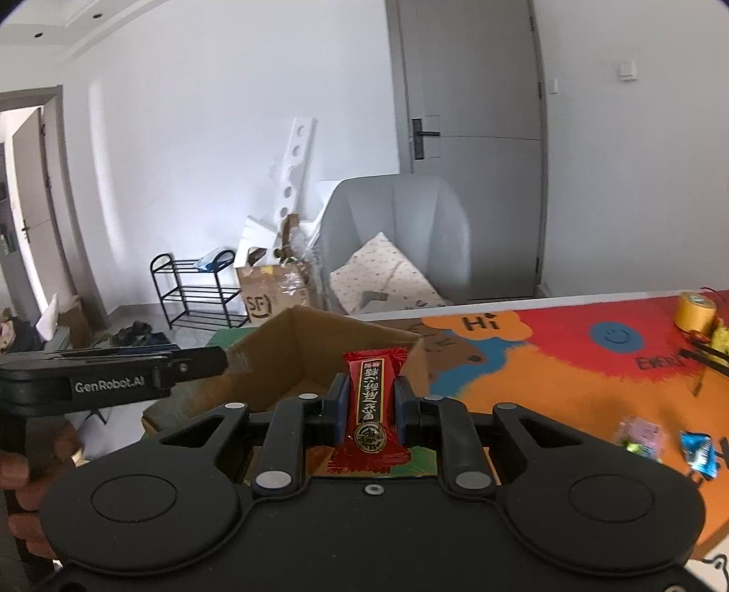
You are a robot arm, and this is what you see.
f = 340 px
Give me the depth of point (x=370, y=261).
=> Depth: 103.9 cm.
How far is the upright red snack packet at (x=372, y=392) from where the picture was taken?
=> It's about 12.6 cm away.
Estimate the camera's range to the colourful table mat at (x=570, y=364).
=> 38.0 cm or so.
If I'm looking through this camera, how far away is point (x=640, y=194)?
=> About 91.4 cm from the camera.
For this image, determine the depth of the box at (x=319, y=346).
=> Around 36.0 cm.
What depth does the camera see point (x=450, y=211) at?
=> Point (x=450, y=211) sits about 100.7 cm away.
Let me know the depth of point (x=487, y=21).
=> The depth is 135.0 cm.
